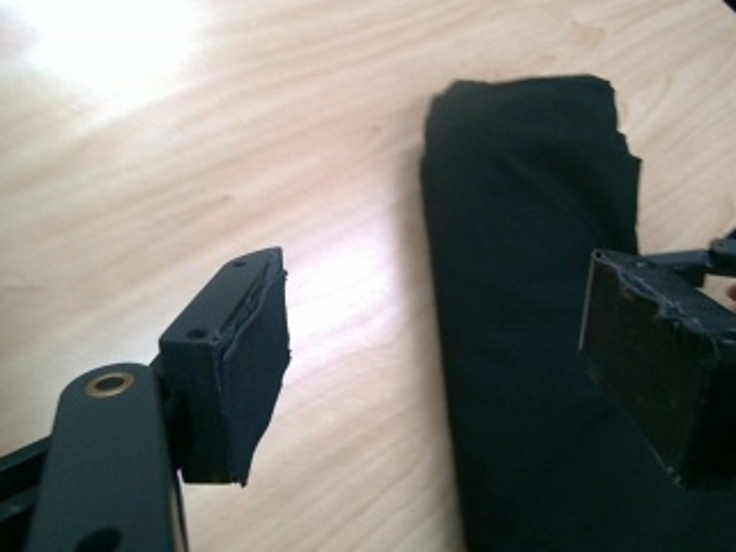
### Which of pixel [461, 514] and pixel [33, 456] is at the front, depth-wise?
Pixel [33, 456]

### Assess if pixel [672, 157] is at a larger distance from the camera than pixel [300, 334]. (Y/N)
Y

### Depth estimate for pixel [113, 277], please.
Approximately 0.223 m

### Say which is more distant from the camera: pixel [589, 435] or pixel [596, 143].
Pixel [596, 143]

